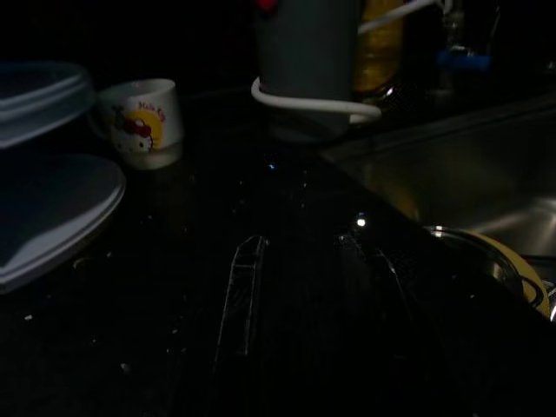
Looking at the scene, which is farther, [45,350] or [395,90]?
[395,90]

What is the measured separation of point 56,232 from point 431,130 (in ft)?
1.55

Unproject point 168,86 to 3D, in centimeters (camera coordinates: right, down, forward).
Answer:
(-12.7, -13.5, 40.1)

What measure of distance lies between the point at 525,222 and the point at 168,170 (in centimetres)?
60.1

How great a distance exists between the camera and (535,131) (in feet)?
1.85

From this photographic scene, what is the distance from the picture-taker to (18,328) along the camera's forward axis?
213 mm

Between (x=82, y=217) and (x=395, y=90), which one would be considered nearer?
(x=82, y=217)

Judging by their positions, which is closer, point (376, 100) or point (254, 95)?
point (254, 95)

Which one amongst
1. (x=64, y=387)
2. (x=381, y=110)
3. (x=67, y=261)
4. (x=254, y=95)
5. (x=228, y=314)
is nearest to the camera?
(x=228, y=314)

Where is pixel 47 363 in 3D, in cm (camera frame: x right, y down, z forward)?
(-12.6, 8.6, 18.9)

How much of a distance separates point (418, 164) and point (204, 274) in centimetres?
37.8

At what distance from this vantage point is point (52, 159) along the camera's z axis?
0.39m

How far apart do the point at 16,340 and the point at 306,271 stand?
17.7 cm

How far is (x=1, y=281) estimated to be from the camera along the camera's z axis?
23.5 cm

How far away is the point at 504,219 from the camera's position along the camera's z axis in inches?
23.93

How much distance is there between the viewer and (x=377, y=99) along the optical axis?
51.5 centimetres

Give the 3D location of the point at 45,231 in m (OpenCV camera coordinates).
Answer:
(-0.187, 0.021, 0.279)

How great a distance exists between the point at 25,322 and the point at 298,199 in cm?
21.9

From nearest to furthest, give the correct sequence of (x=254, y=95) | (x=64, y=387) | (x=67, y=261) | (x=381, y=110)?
(x=64, y=387)
(x=67, y=261)
(x=254, y=95)
(x=381, y=110)

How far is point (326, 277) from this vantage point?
224mm

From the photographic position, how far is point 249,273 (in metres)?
0.08

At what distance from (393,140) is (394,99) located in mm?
83

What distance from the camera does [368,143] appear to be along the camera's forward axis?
1.549 feet
